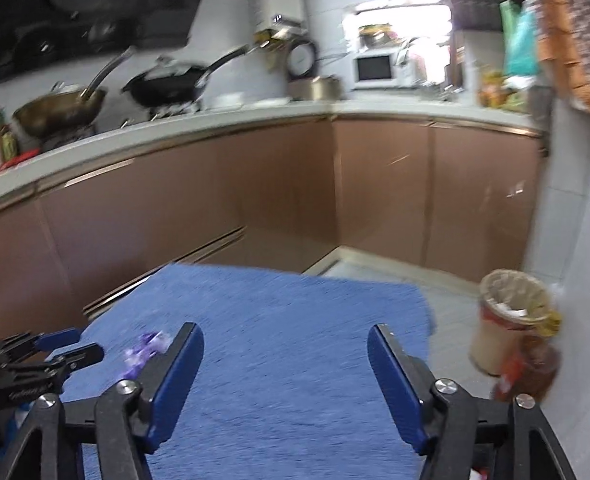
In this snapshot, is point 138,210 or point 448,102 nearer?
point 138,210

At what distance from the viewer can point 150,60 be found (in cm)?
104.1

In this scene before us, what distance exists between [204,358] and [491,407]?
41.2cm

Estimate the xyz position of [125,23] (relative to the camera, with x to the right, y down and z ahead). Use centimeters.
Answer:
(-67.2, -89.2, 80.3)

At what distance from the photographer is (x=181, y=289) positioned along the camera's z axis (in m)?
0.577

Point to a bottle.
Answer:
[530,369]

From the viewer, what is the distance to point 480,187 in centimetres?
96.3

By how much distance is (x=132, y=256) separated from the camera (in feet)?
2.214

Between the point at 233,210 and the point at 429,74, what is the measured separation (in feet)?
4.270

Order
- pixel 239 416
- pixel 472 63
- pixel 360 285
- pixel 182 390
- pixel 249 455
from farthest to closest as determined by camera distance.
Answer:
pixel 472 63
pixel 360 285
pixel 239 416
pixel 249 455
pixel 182 390

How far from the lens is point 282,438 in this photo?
0.913ft

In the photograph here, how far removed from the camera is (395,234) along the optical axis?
4.238ft

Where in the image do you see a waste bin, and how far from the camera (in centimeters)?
(513, 321), 63.9 centimeters

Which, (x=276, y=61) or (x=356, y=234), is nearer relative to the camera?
(x=356, y=234)

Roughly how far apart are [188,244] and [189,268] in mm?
179

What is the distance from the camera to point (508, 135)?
81.3cm

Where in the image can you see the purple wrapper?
(144, 353)

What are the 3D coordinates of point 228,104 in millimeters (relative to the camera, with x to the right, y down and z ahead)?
(-302, -630, 1242)

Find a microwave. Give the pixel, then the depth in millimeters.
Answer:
(379, 69), 1481 millimeters

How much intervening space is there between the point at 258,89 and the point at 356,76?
60.5 cm

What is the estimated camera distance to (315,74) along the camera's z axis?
5.643 ft
